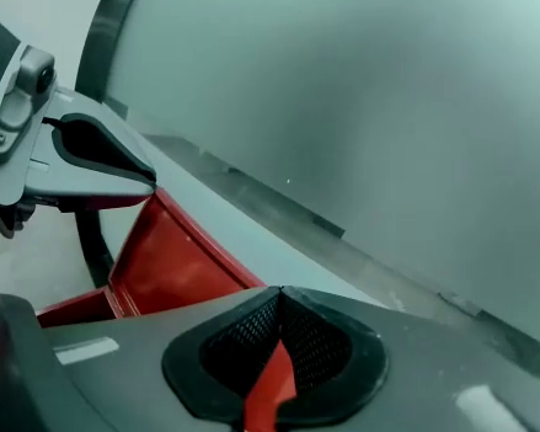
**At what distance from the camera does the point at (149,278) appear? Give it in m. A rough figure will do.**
Its depth is about 0.26 m.

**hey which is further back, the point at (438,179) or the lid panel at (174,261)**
My answer is the lid panel at (174,261).

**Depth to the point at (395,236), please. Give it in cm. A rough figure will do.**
Its depth is about 13 cm.

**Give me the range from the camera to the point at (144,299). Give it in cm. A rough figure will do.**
Looks like 26 cm.

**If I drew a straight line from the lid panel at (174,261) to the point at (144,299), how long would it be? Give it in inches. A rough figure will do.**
Around 4 in, point to point.

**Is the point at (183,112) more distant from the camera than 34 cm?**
No.

